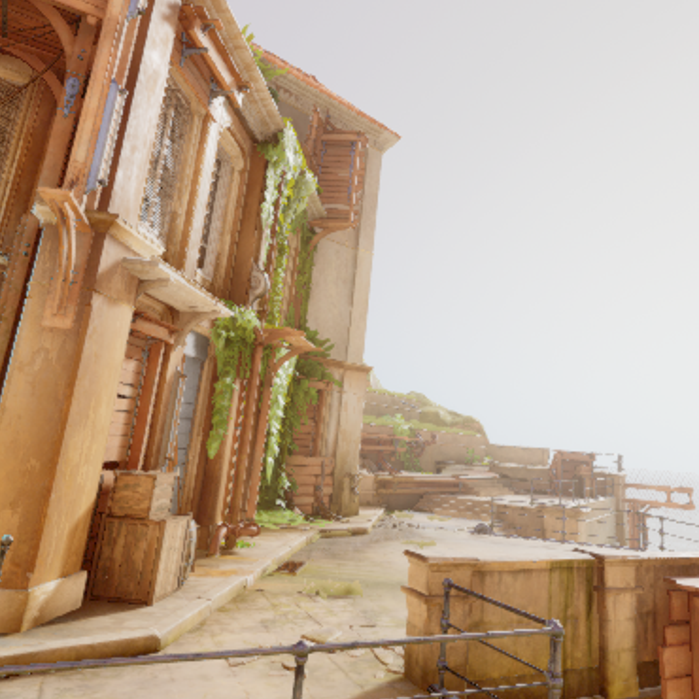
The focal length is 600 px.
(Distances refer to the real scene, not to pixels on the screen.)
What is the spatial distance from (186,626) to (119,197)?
17.3ft

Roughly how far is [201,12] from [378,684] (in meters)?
9.31

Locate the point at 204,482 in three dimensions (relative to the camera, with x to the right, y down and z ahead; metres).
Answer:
(-2.72, 2.47, 12.49)

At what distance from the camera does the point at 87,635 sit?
6966 millimetres

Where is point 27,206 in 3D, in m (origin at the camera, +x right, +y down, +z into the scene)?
(-5.34, -2.46, 10.52)

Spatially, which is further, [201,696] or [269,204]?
[269,204]

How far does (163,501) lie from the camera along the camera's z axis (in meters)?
8.85

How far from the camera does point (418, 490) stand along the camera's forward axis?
942 inches

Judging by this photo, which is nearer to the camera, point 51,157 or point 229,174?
point 51,157

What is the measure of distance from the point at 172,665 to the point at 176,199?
7.09m

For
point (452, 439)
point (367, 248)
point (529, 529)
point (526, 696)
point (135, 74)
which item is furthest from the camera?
point (452, 439)

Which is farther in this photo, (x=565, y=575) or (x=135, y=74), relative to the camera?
(x=135, y=74)

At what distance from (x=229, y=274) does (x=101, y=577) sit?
630cm

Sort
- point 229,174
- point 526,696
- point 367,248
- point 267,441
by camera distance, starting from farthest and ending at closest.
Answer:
1. point 367,248
2. point 267,441
3. point 229,174
4. point 526,696

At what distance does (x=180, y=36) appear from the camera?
9411 millimetres

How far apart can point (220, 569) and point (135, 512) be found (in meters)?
2.56

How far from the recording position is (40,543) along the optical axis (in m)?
7.16

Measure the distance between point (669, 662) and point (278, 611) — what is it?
4964 millimetres

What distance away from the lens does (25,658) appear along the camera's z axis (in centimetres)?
632

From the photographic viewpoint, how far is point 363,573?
1169cm

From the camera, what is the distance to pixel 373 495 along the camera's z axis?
22648mm

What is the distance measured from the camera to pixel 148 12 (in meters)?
8.19

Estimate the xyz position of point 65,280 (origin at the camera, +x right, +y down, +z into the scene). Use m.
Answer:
(-3.24, -0.85, 7.31)
